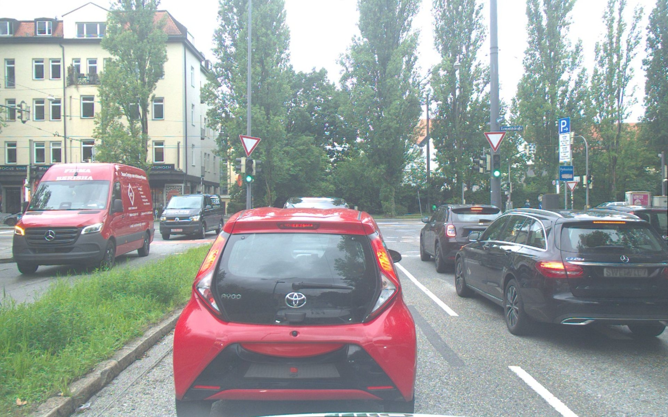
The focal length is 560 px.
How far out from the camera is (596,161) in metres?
62.5

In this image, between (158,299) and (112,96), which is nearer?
(158,299)

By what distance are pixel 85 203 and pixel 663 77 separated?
61.7 metres

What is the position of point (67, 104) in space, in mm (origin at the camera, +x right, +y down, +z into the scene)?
(-28515, -10117, 58951)

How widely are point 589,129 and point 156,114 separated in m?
48.2

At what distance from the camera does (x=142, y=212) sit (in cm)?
1615

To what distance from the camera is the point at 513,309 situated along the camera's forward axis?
6977 millimetres

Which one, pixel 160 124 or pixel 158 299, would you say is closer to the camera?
pixel 158 299

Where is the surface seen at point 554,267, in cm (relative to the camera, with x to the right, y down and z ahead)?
(228, 63, 596)

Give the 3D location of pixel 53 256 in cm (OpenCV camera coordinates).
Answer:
(-634, 109, 1247)

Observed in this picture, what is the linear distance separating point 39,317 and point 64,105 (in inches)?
2391

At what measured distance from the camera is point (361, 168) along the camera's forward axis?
194 ft

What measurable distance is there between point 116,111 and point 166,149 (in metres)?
9.48

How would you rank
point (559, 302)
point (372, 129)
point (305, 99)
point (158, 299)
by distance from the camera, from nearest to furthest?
point (559, 302)
point (158, 299)
point (372, 129)
point (305, 99)

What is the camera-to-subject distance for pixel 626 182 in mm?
64602

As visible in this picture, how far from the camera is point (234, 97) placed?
5104cm

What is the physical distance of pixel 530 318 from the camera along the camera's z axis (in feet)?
21.3

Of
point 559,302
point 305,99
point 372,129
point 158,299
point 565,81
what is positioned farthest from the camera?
point 305,99

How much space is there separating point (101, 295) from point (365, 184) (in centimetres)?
5221

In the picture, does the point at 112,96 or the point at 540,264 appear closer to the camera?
the point at 540,264

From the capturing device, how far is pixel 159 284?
7437mm

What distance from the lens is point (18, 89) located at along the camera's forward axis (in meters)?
59.1

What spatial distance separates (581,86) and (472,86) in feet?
36.2
